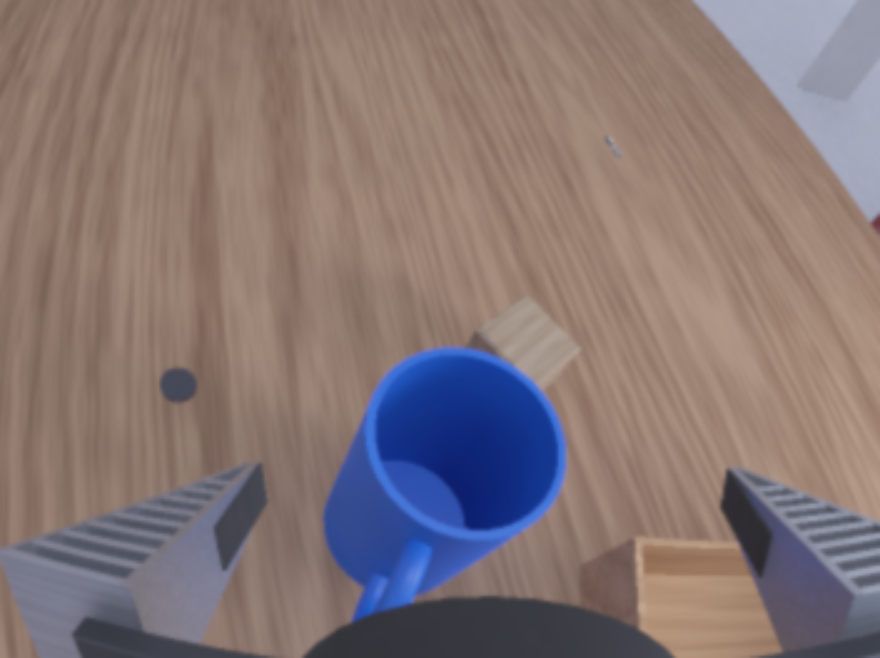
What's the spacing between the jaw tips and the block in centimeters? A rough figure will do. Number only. 19
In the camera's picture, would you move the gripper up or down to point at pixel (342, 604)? down
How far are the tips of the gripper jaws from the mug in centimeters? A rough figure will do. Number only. 16
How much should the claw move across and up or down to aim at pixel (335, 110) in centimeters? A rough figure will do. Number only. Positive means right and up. (-12, 10)
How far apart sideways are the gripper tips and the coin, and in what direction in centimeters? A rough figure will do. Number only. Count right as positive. -16
